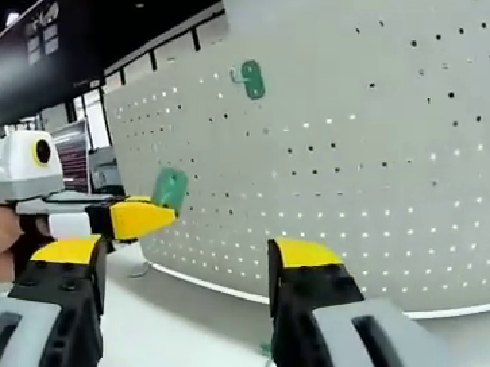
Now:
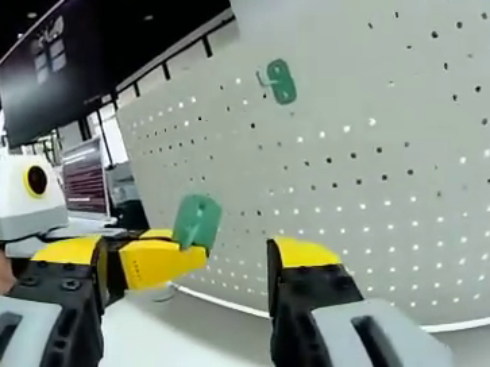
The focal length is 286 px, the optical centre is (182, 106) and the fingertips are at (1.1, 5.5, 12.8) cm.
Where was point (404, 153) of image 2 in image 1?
[374, 148]
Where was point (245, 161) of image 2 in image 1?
[218, 147]
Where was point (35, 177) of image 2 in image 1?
[42, 149]
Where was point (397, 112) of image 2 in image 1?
[370, 111]
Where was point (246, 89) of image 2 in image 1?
[222, 84]
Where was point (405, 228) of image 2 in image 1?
[376, 216]
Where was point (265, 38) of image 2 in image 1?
[244, 39]
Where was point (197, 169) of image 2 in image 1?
[175, 153]
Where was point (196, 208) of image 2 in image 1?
[169, 179]
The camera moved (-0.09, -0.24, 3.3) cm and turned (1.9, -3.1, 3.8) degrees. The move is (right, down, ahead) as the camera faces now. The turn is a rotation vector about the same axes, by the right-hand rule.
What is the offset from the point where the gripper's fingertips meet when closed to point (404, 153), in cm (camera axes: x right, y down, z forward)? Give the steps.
In image 1: (374, 148)
Lens distortion: too large to triangulate
Depth ≈ 18.6 cm
Right of the camera ≈ 18.8 cm
Down from the camera ≈ 4.0 cm
From the fingertips = (right, down, depth) - fingertips = (18.8, 4.0, 18.6) - (1.1, 5.5, 12.8) = (17.7, -1.5, 5.8) cm
Between the fingers? no
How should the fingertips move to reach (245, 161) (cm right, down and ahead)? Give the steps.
In image 1: (218, 147)
Lens distortion: small
Without the rotation = (218, 147) rotated by (-1.9, 3.1, -3.8) degrees = (237, 154)
Parallax in x = 237 - 245 = -8 px, too small to triangulate
Depth ≈ 32.0 cm
Right of the camera ≈ 7.3 cm
Down from the camera ≈ 6.3 cm
From the fingertips = (right, down, depth) - fingertips = (7.3, 6.3, 32.0) - (1.1, 5.5, 12.8) = (6.2, 0.8, 19.2) cm
Between the fingers? no
